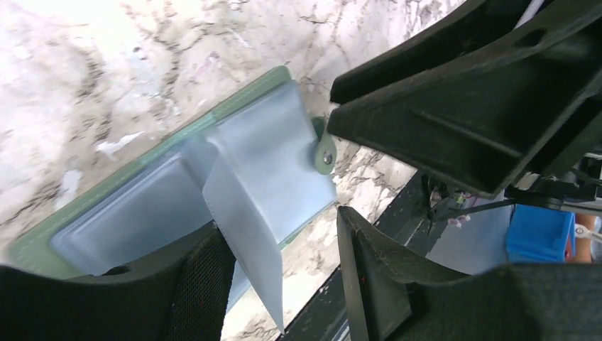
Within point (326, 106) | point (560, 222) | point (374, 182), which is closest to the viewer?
point (326, 106)

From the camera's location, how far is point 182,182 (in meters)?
0.148

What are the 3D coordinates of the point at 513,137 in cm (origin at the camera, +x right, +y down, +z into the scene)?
(8.8, -1.6, 12.8)

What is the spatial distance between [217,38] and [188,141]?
5.8 cm

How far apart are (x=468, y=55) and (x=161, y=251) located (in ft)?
0.428

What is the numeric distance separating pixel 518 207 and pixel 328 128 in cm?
84.8

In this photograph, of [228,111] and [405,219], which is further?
[405,219]

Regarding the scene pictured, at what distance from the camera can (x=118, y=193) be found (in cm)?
13.5

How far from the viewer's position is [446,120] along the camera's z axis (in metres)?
0.130

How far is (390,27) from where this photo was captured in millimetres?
279

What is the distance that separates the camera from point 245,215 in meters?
0.160

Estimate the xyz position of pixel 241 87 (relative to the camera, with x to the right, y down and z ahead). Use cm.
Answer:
(-3.6, -5.1, 17.9)

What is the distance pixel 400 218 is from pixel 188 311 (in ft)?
0.989

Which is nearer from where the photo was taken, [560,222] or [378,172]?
[378,172]

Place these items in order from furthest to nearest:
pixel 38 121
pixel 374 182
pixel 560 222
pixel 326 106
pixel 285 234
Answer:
pixel 560 222, pixel 374 182, pixel 326 106, pixel 285 234, pixel 38 121

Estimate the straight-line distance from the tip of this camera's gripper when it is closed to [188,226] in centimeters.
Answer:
5.1

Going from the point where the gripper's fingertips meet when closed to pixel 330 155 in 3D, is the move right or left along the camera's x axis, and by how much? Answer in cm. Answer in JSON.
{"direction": "right", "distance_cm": 2.5}

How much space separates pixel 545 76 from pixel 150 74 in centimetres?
16.7

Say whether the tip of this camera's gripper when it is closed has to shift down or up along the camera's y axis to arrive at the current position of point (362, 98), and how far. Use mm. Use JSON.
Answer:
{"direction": "up", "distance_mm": 52}

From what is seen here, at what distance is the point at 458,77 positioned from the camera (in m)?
0.119

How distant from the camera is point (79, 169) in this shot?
5.05 inches

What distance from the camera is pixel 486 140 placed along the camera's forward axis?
5.08 inches

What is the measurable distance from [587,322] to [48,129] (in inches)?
6.28

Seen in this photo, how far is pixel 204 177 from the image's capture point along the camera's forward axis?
0.156 meters

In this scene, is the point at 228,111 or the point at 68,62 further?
the point at 228,111

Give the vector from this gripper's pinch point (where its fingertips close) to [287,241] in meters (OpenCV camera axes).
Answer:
(-0.004, 0.029, 0.069)

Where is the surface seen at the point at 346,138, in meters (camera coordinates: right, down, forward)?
(0.020, -0.017, 0.144)
